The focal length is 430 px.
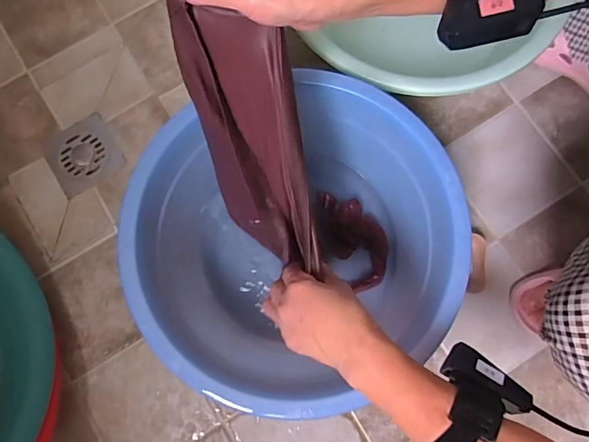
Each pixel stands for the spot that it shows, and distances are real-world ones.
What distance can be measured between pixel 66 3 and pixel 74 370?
56.0cm

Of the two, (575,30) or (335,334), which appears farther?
(575,30)

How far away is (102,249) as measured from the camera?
0.606 metres

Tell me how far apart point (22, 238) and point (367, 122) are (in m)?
0.506

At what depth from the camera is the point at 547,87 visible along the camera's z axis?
650mm

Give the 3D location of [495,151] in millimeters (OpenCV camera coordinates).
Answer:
(284, -97, 610)

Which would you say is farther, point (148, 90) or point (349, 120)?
point (148, 90)

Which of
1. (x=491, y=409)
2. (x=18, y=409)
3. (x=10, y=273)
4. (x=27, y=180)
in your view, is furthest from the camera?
(x=27, y=180)

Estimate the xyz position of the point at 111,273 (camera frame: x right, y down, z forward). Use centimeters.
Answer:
(-25.9, 7.4, 60.1)

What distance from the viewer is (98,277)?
1.969 feet

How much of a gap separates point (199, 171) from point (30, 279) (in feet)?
0.867

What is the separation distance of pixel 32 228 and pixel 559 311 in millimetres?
642

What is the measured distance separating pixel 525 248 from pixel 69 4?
0.785 m

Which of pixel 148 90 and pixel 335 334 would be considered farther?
pixel 148 90

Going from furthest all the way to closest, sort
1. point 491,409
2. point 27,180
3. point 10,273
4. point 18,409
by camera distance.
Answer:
point 27,180
point 10,273
point 18,409
point 491,409

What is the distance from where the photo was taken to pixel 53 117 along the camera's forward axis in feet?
2.110

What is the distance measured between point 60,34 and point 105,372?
1.718ft

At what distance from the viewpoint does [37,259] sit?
1.977ft

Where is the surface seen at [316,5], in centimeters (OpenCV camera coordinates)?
(1.6, -15.6, 31.1)

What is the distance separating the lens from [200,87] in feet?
1.289

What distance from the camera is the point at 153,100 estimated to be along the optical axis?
2.124ft

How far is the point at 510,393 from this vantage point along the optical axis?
0.361 metres

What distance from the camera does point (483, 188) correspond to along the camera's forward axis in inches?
24.17
